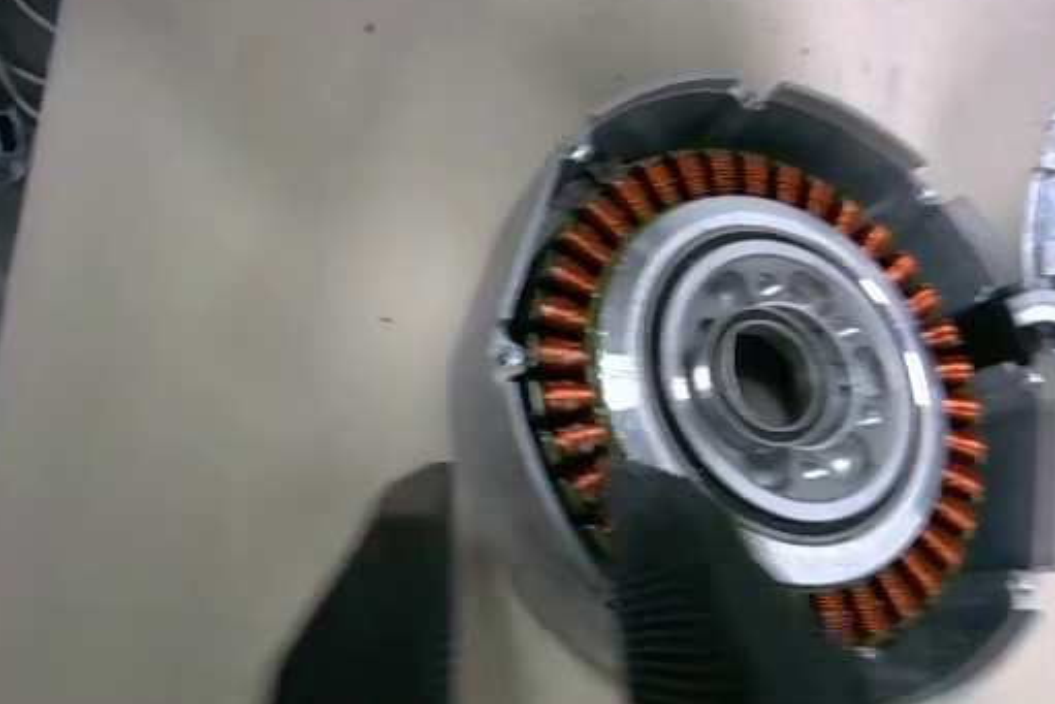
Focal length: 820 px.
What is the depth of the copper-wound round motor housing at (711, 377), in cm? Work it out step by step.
Real size: about 8.9 cm
Endpoints: (459, 350), (1037, 414)
Size in the image = sqrt((1037 - 459)^2 + (414 - 350)^2) = 582 px
Depth = focal length * real size / size in the image = 820 * 8.9 / 582 = 12.5 cm
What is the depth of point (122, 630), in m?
0.098
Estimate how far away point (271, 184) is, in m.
0.120
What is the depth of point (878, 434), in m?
0.119
